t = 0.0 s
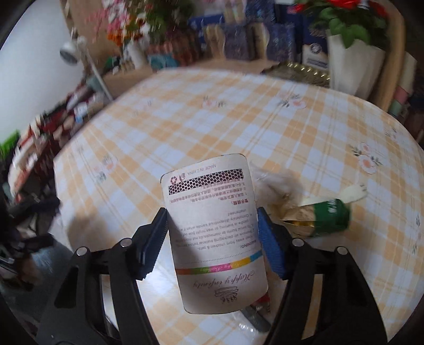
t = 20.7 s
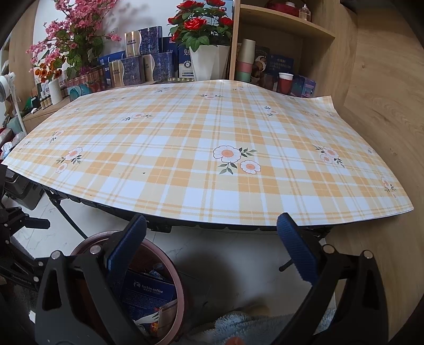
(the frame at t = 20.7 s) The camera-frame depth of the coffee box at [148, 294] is 247 millimeters.
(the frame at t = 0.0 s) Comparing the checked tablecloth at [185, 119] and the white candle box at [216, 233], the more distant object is the checked tablecloth.
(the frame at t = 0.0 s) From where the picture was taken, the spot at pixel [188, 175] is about 112 millimeters away.
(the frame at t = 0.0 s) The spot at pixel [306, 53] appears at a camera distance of 423 millimeters.
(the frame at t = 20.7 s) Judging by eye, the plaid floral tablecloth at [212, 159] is 215 millimeters from the camera.
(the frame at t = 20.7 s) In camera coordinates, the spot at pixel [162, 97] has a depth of 419 millimeters.
